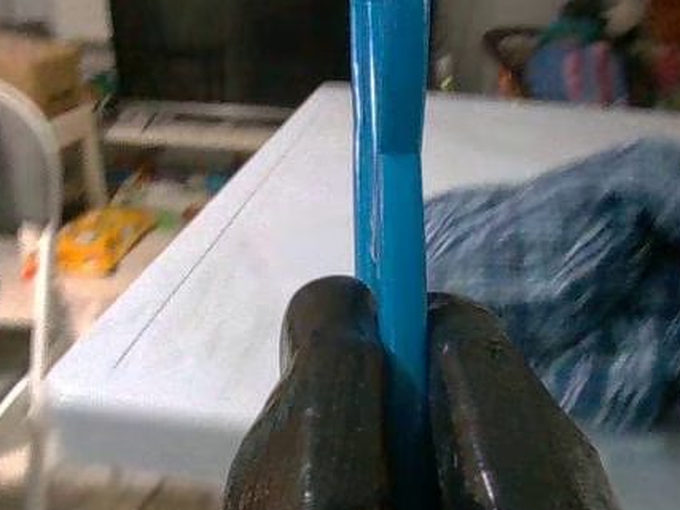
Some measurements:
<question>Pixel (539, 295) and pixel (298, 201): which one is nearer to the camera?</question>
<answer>Pixel (539, 295).</answer>
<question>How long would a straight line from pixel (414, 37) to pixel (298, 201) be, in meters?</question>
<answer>About 0.467 m.</answer>
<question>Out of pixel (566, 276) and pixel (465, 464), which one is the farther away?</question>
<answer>Pixel (566, 276).</answer>
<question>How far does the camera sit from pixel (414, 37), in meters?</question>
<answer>About 0.085 m.</answer>
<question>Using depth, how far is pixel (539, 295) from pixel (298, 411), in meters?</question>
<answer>About 0.259 m.</answer>
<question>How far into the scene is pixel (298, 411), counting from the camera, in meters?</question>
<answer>About 0.065 m.</answer>
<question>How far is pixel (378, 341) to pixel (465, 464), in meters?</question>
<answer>About 0.021 m.</answer>
